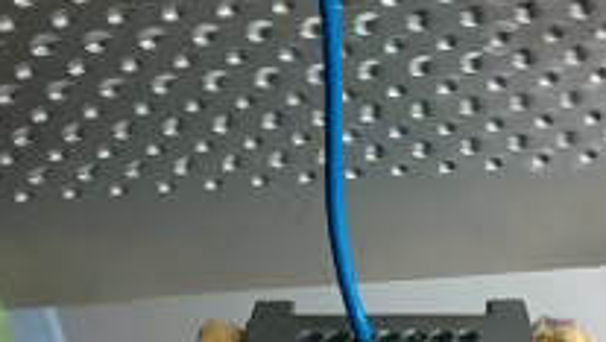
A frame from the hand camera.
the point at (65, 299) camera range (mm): 423
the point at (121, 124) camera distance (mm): 367
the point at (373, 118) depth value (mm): 359
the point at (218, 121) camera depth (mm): 365
